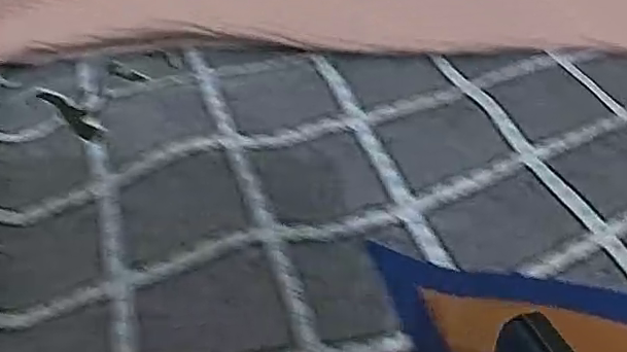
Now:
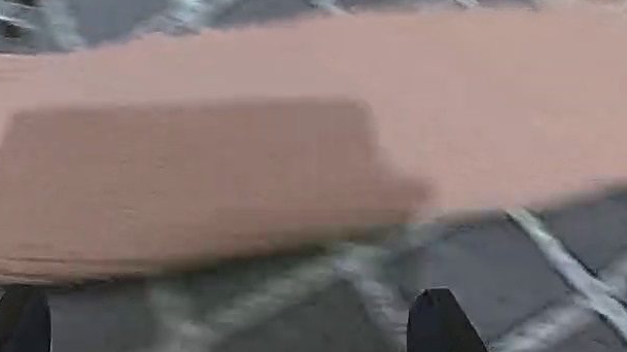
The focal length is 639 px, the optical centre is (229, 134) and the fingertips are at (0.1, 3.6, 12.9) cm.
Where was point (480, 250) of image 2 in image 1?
[625, 67]
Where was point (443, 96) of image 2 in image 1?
out of view
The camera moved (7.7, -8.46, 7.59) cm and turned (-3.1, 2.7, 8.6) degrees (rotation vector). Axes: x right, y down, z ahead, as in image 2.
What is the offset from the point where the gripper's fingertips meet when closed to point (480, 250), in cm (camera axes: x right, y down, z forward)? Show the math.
In image 1: (625, 67)
Lens distortion: too large to triangulate
Depth by eye ~ 13.7 cm
Right of the camera ~ 5.8 cm
Down from the camera ~ 2.7 cm
From the fingertips = (right, down, depth) - fingertips = (5.8, 2.7, 13.7) - (0.1, 3.6, 12.9) = (5.7, -0.9, 0.8) cm
Would the fingertips close on that exact spot? no
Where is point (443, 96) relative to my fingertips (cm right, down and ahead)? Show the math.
In image 1: out of view, so can't triangulate
Depth by eye ~ 17.3 cm
Right of the camera ~ 6.0 cm
Down from the camera ~ -1.1 cm
From the fingertips = (right, down, depth) - fingertips = (6.0, -1.1, 17.3) - (0.1, 3.6, 12.9) = (5.9, -4.7, 4.4) cm
Would the fingertips close on that exact spot? no
